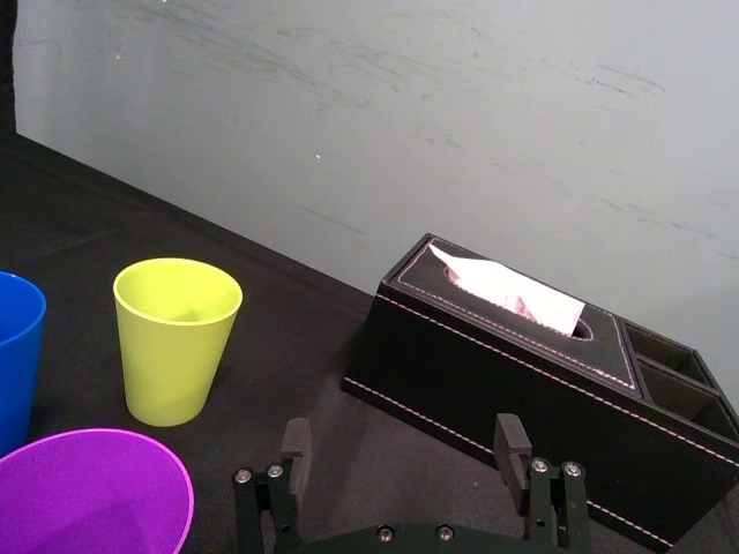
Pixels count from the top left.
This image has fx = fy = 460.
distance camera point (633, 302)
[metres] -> Around 0.632 metres.
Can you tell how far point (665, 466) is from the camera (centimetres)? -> Depth: 26.9 centimetres.
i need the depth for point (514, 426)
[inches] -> Roughly 6.5 inches from the viewpoint.
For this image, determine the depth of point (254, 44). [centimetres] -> The depth is 68.5 centimetres.
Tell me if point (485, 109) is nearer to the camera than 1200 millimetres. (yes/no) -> yes
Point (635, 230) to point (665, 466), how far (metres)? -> roughly 0.413 metres
